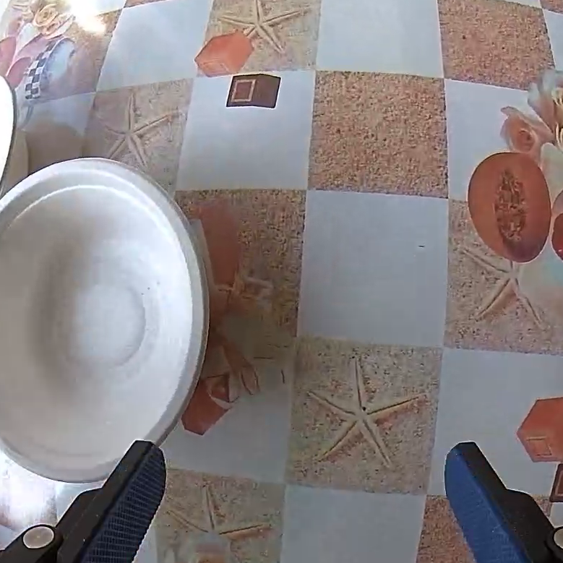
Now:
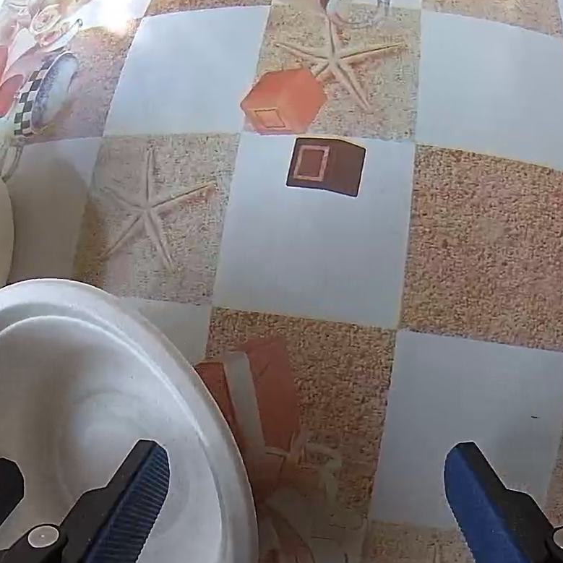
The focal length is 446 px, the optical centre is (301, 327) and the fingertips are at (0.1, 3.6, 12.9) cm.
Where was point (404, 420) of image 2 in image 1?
[317, 253]
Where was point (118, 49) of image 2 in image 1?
[105, 32]
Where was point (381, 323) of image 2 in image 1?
[295, 186]
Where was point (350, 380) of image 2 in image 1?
[275, 228]
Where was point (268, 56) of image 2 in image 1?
[213, 26]
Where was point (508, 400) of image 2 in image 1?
[399, 235]
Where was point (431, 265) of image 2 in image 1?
[329, 145]
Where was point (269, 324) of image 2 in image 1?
[215, 196]
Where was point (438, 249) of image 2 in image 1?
[333, 135]
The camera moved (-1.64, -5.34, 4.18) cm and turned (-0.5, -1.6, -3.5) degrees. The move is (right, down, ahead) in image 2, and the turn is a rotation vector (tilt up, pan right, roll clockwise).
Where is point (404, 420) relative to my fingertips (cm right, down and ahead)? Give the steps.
Same point in image 1: (317, 253)
Lens distortion: small
Without the rotation = (317, 253) rotated by (0.5, 1.6, 3.5) degrees = (334, 250)
Shift in y = 250 - 420 = -170 px
Pixels from centre = 250 - 327 = -77 px
Depth = (focal length * move down - pixels from centre * move ahead) / shift = (446 * (-5.34) - (-77) * 4.18) / (-170) = (-2381.64 - (-321.86)) / (-170) = -2059.78 / (-170) = 12.1 cm
Right of the camera = (x - centre x) * depth / focal length = (404 - 301) * 12.1 / 446 = 2.8 cm
Down from the camera = (y - centre y) * depth / focal length = (420 - 327) * 12.1 / 446 = 2.5 cm
From the fingertips = (right, down, depth) - fingertips = (2.8, 2.5, 12.1) - (0.1, 3.6, 12.9) = (2.7, -1.1, -0.8) cm
Would the fingertips close on that exact spot? maybe
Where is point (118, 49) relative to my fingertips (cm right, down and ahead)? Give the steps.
Same point in image 1: (105, 32)
Lens distortion: too large to triangulate
Depth: about 13.7 cm
Right of the camera: about -7.1 cm
Down from the camera: about -10.8 cm
From the fingertips = (right, down, depth) - fingertips = (-7.1, -10.8, 13.7) - (0.1, 3.6, 12.9) = (-7.2, -14.4, 0.8) cm
Would the fingertips close on that exact spot? no
